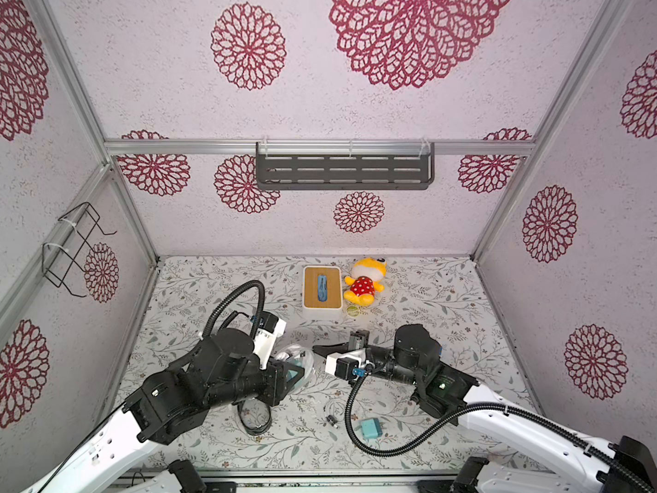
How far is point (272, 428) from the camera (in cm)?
86.0
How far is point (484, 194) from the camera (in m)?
1.093
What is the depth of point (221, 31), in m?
0.758
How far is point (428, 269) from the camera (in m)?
1.213
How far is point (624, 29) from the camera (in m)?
0.716
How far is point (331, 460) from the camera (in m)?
0.810
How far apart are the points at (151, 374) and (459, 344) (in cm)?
87.2
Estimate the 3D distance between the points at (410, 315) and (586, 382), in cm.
45.0
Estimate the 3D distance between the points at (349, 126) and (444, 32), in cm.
28.0
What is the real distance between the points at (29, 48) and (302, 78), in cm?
57.8
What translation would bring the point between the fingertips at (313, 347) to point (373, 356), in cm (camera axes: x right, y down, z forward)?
10.5, 0.6, -6.2
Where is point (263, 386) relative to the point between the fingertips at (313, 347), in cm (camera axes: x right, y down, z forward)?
-8.6, 4.3, -12.0
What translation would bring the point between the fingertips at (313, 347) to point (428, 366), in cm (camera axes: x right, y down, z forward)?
17.9, 0.8, -13.0
